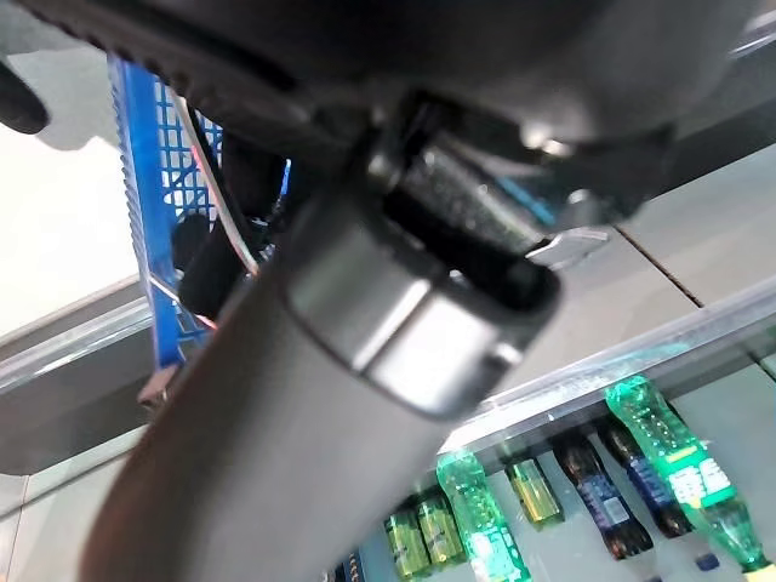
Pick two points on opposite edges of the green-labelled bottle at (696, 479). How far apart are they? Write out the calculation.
True span ≈ 5.3 cm
Edge pixels: (676, 495), (717, 465)
Apparent span = √((717 - 676)² + (495 - 465)²) = 51 px
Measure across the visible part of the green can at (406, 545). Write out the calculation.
True span ≈ 5.1 cm
Edge pixels: (392, 550), (422, 540)
Apparent span = √((422 - 392)² + (550 - 540)²) = 32 px
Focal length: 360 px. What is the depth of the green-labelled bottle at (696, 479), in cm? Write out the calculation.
Distance from the camera = focal length × true span / apparent span = 360 × 5.3 / 51 = 37.4 cm
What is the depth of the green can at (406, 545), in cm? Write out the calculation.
Distance from the camera = focal length × true span / apparent span = 360 × 5.1 / 32 = 57.4 cm
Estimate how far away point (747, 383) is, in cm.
60.6
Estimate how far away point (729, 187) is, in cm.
75.7
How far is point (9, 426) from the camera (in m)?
0.759
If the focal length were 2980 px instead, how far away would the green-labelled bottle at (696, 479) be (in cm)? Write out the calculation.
Distance from the camera = focal length × true span / apparent span = 2980 × 5.3 / 51 = 309.7 cm
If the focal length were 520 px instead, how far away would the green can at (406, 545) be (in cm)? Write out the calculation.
Distance from the camera = focal length × true span / apparent span = 520 × 5.1 / 32 = 82.9 cm
